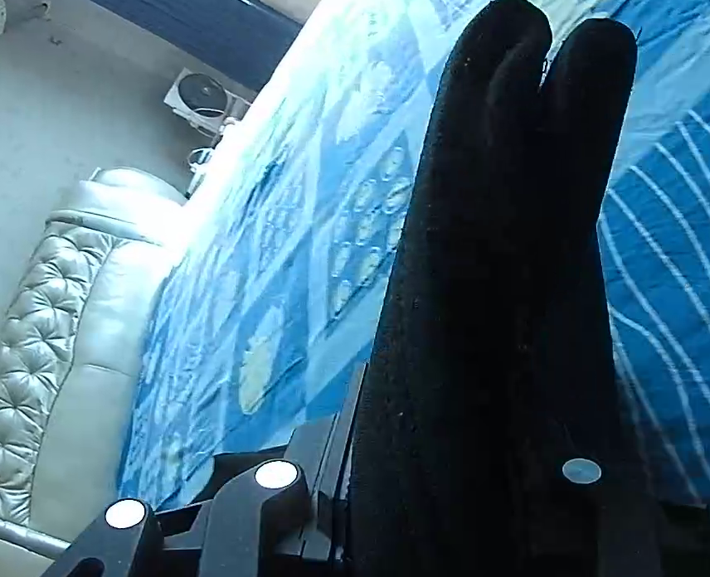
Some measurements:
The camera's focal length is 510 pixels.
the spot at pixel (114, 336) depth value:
1.63 meters
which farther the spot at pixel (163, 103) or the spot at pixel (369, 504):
the spot at pixel (163, 103)
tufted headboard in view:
yes
